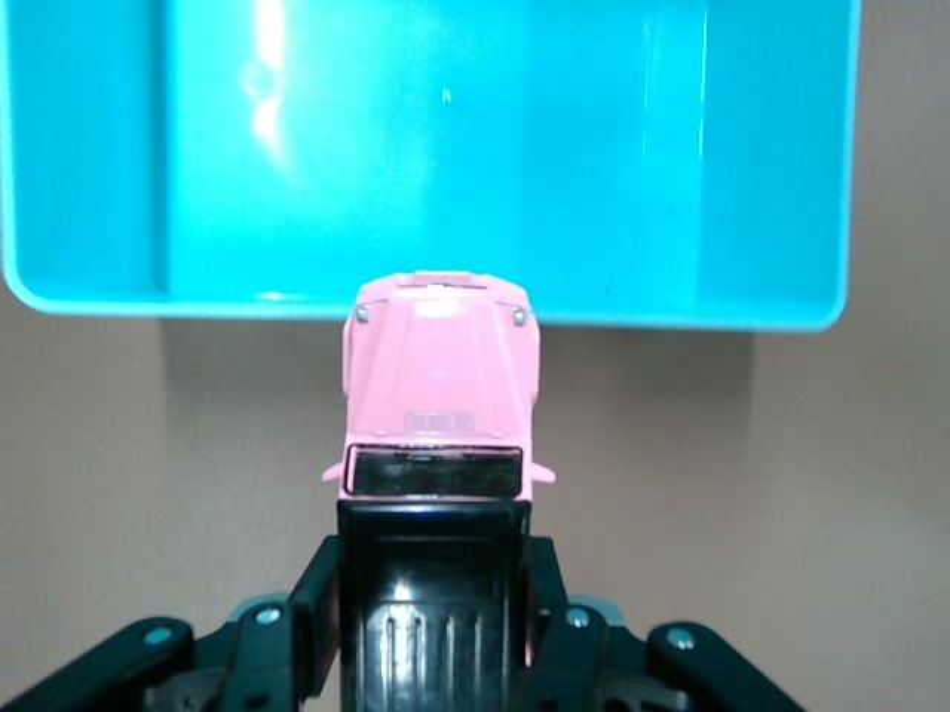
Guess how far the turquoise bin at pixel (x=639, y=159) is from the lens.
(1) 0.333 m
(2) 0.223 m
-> 1
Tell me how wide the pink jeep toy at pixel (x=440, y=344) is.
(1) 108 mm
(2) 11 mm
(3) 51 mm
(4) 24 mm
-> 3
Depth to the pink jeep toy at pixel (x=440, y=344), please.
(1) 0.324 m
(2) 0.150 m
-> 2
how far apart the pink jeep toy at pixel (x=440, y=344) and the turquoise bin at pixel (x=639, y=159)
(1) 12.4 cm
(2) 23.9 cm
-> 2
